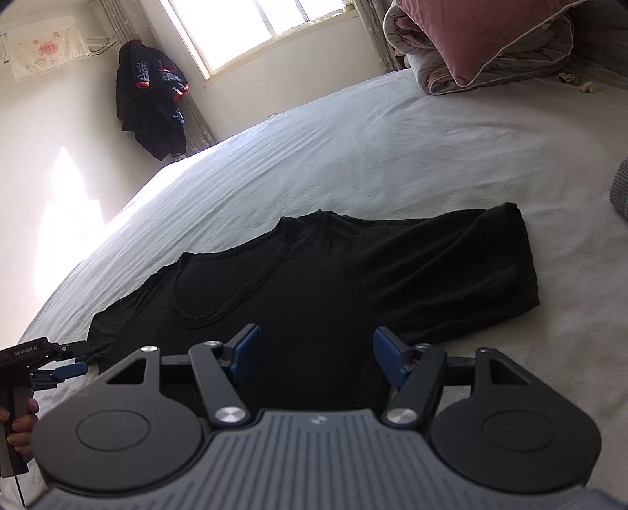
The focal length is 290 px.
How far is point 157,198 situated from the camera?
3.335ft

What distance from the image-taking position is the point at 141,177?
204.6cm

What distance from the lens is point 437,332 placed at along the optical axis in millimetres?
165

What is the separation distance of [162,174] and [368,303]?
158.4 centimetres

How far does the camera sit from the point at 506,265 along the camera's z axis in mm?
170

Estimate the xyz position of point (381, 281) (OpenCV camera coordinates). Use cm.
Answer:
(4.9, 1.6, 21.7)

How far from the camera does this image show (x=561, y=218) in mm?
179

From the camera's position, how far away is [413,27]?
500 mm

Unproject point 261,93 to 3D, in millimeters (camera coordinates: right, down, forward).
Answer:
(-457, -1374, 2096)

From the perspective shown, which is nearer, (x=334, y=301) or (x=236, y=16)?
(x=334, y=301)

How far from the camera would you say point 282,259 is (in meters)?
0.305

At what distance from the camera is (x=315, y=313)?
226 mm

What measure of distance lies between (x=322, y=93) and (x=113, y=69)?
1.954 metres

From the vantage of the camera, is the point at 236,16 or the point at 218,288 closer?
the point at 218,288

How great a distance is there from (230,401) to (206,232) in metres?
0.452

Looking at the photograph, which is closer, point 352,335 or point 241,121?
point 352,335

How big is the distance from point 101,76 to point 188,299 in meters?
2.694

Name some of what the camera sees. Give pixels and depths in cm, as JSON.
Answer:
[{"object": "dark jacket", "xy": [151, 106], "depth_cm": 180.3}]
